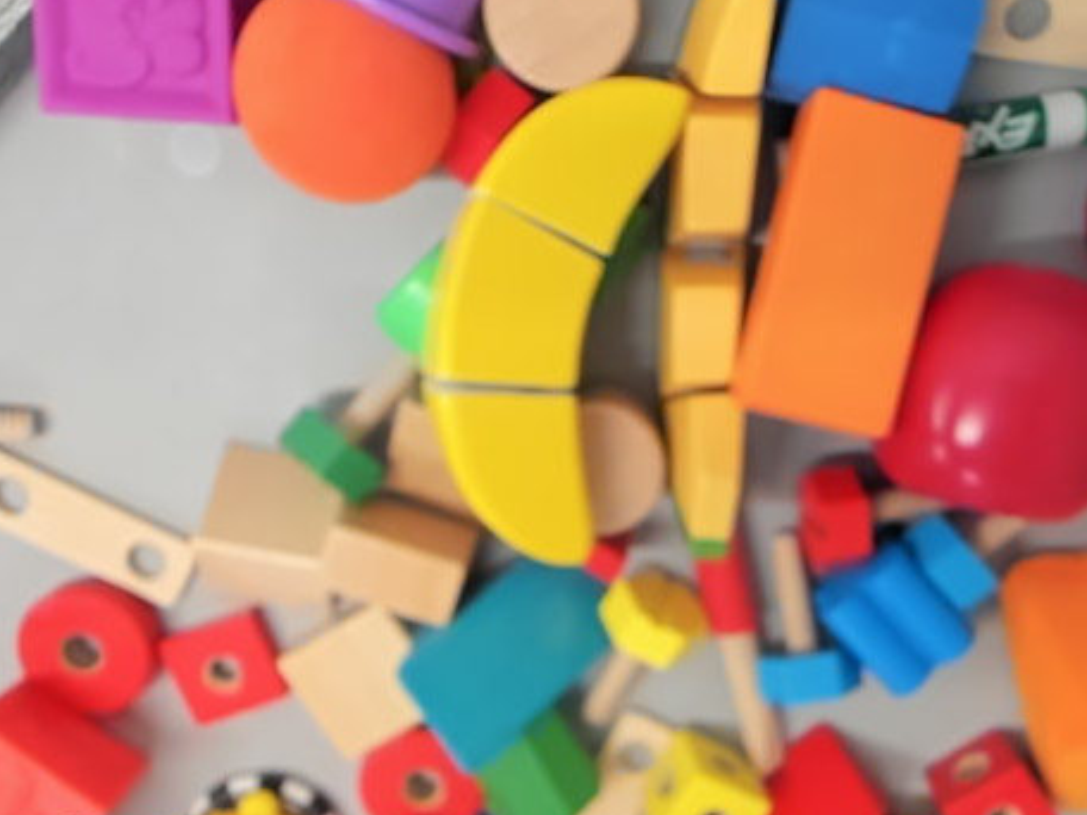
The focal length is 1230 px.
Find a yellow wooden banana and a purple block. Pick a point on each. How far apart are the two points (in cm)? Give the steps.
Yellow wooden banana: pixel (542, 303), depth ≈ 33.7 cm
Purple block: pixel (134, 36), depth ≈ 33.2 cm
Gap across the image ≈ 12.8 cm
Depth gap = 33.7 - 33.2 = 0.5 cm
Distance = sqrt(gap across the image^2 + depth gap^2) = sqrt(12.8^2 + 0.5^2) = 12.8 cm
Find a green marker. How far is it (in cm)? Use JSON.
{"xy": [1066, 125], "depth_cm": 37.2}
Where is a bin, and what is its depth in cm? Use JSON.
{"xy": [158, 280], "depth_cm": 40.6}
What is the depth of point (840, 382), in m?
0.34
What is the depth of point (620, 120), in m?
0.33
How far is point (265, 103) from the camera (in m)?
0.32
